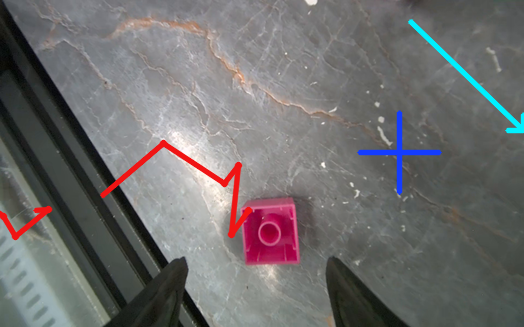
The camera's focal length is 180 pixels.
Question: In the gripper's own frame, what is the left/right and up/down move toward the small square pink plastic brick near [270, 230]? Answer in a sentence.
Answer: The offset is 0.8 centimeters to the right and 0.5 centimeters up.

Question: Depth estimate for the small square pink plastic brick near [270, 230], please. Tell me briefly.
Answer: 10.9 centimeters or so.

